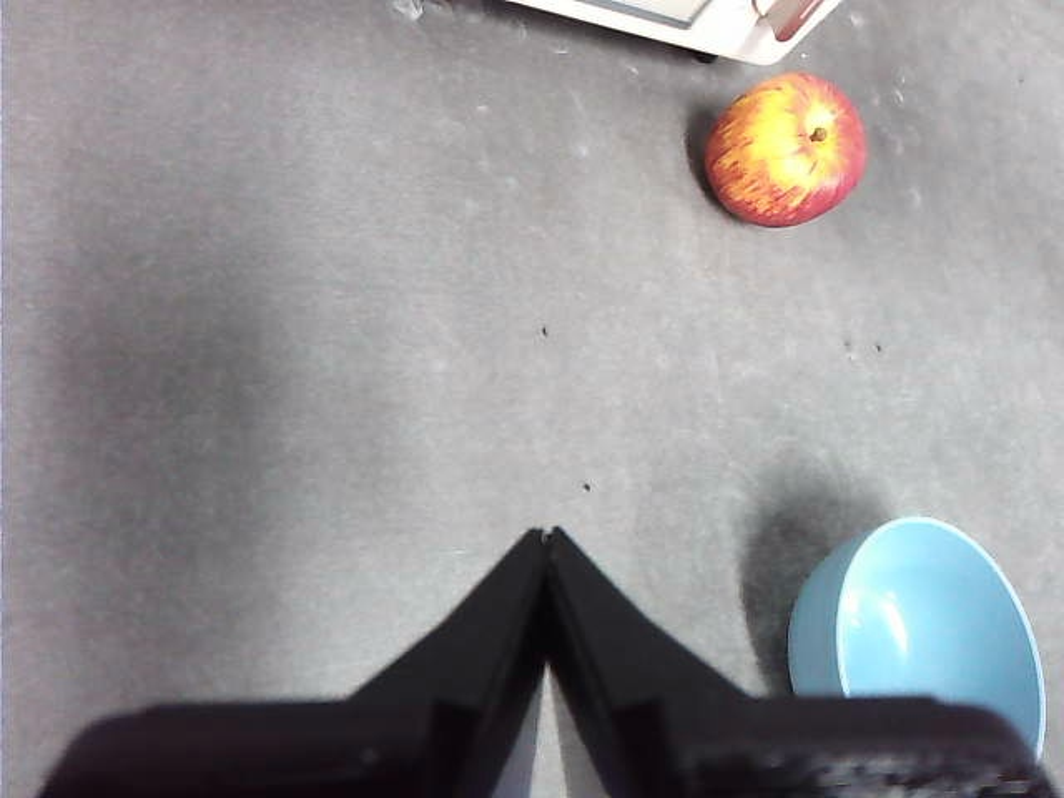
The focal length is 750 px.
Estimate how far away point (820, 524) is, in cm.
38.2
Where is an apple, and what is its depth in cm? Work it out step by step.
Location: (785, 150)
Edge pixels: (747, 94), (825, 211)
Span in pixels = √((825 - 747)² + (211 - 94)²) = 141 px
True span ≈ 7.2 cm
Depth = focal length · true span / span in pixels = 750 · 7.2 / 141 = 38.3 cm
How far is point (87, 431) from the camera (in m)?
0.253
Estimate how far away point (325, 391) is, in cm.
29.2
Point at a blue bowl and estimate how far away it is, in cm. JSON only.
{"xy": [910, 610], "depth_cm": 36.7}
